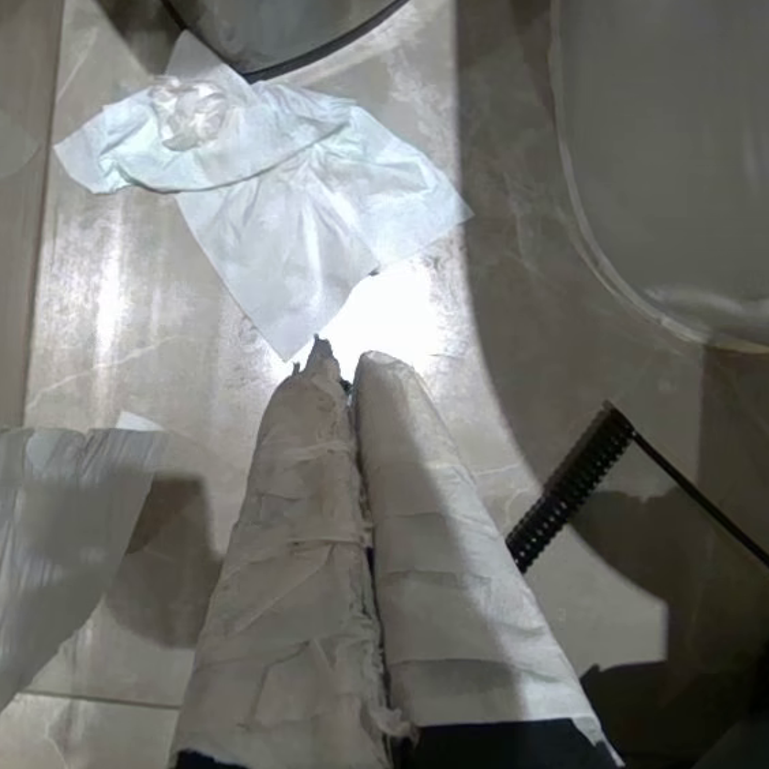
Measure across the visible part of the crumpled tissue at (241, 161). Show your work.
Real size ≈ 19.8 cm
Edges: (152, 86), (372, 272)
Apparent size = √((372 - 152)² + (272 - 86)²) = 288 px
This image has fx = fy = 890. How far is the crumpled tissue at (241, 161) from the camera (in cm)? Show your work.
Distance = focal length · real size / apparent size = 890 · 19.8 / 288 = 61.2 cm
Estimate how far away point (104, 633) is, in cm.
62.8
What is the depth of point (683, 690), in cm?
60.0
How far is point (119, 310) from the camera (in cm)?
62.5
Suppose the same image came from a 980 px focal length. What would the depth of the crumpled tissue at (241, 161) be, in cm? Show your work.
Distance = focal length · real size / apparent size = 980 · 19.8 / 288 = 67.4 cm
